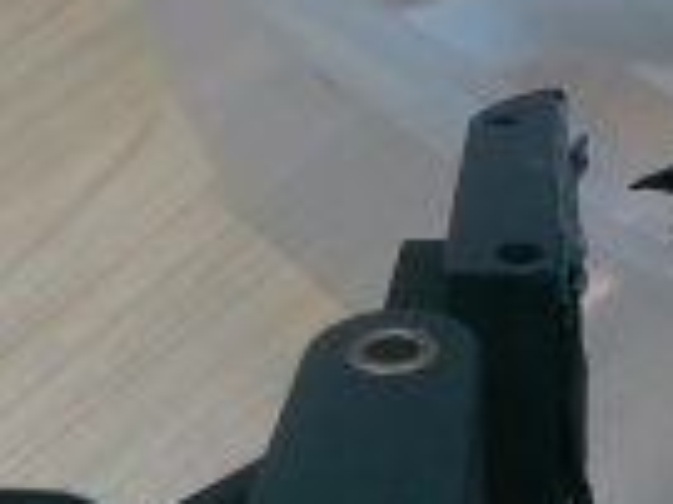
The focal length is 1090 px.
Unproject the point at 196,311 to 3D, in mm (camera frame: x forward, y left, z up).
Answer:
(241, 28, -12)

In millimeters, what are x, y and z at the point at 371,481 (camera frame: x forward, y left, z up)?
(67, -2, -14)

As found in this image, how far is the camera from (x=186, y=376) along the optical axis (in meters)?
0.232

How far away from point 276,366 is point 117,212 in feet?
0.197

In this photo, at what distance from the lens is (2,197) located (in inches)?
10.75

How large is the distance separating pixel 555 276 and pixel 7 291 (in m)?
0.193

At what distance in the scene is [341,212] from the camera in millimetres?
235

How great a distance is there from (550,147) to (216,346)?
140 mm

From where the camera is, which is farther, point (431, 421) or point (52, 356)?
point (52, 356)

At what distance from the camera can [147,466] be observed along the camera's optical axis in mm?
221

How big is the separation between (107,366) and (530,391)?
6.54 inches

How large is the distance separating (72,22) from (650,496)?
7.96 inches

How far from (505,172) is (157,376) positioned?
147mm

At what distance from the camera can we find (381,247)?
229 millimetres

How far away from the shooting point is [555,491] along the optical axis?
0.085m

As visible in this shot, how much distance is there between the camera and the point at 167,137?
275 mm

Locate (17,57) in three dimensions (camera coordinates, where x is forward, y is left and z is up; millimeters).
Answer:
(303, 81, 51)

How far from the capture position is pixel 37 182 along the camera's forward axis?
27.4cm

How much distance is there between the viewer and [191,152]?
27.0 centimetres
